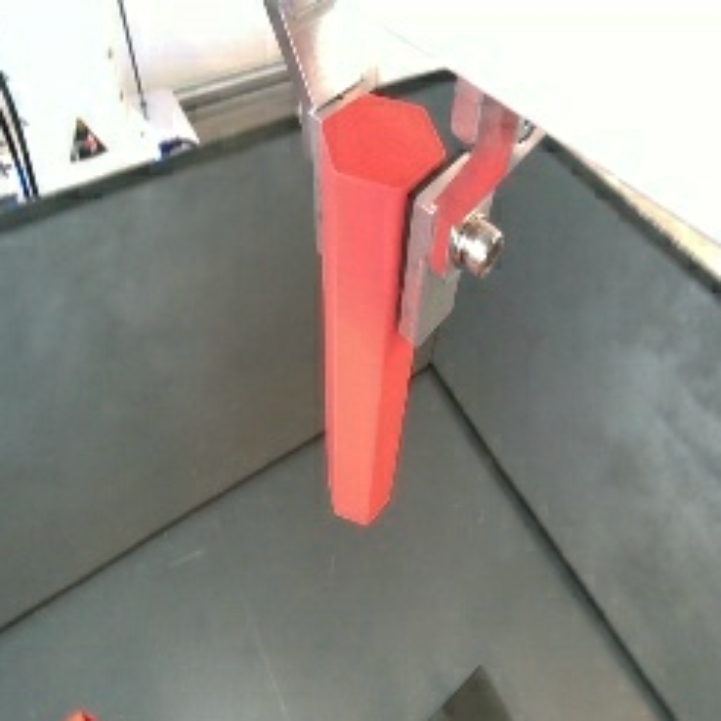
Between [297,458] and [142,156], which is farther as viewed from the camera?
[142,156]

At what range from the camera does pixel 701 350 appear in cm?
36.7

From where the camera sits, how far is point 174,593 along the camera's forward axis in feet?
1.217

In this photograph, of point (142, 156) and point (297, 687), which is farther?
point (142, 156)

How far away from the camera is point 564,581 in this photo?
1.319 ft

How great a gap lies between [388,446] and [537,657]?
0.264m

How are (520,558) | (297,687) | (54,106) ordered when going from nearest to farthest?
(297,687)
(520,558)
(54,106)

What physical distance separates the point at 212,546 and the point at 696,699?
386 millimetres

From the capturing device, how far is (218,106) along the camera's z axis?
0.813 metres

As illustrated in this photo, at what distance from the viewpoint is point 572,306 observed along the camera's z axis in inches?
16.86

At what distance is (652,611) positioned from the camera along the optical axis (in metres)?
0.361

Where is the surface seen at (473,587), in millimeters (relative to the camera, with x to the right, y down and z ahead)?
(97, 147, 393)

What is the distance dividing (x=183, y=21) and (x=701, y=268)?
0.817 meters

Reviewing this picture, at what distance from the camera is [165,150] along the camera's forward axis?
1.896 feet

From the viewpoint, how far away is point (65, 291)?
0.345 m

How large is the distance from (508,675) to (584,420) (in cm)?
17.5

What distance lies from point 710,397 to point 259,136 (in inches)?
15.94

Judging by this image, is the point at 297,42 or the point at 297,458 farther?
the point at 297,458

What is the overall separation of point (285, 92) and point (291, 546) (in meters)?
0.697

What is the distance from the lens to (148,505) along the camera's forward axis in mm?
382

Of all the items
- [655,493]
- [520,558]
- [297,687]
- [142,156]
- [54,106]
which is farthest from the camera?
[142,156]

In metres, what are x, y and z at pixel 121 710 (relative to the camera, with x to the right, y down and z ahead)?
(-0.175, 0.193, 0.328)

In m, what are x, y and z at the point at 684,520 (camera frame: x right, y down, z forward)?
(0.252, 0.094, 0.358)
